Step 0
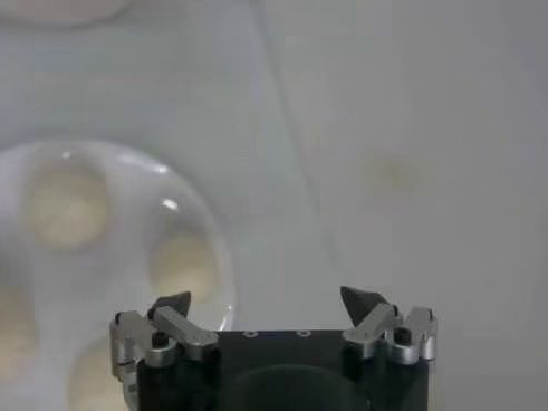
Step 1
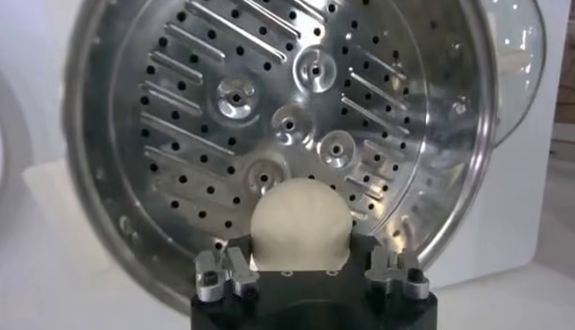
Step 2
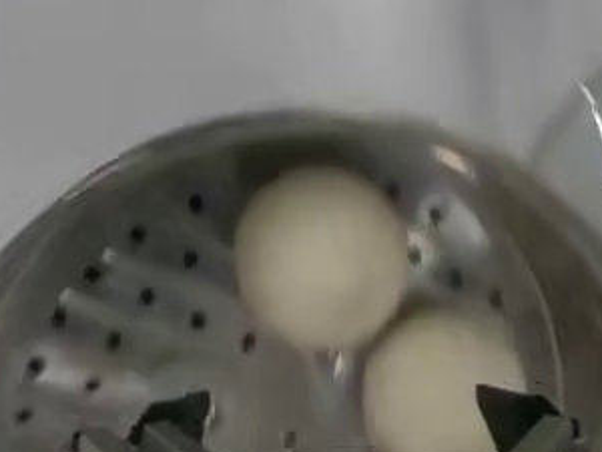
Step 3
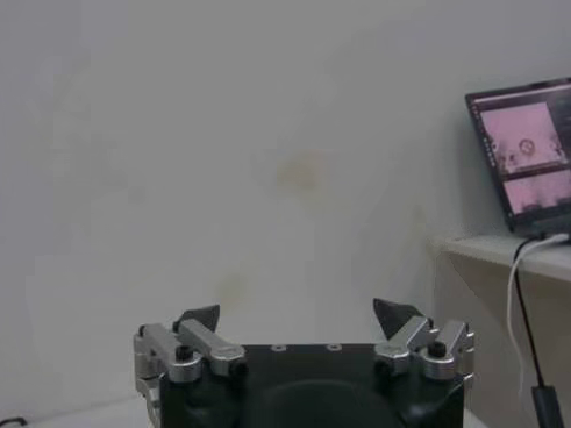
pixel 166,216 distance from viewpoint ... 64.4 cm
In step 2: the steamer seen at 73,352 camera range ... 28.3 cm
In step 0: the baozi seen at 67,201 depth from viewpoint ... 36.7 cm
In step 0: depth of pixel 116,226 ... 39.5 cm
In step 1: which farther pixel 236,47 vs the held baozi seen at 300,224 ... pixel 236,47
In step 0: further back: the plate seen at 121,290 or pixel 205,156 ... pixel 205,156
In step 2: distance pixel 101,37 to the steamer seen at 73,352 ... 21.7 cm
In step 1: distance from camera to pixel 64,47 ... 34.3 cm
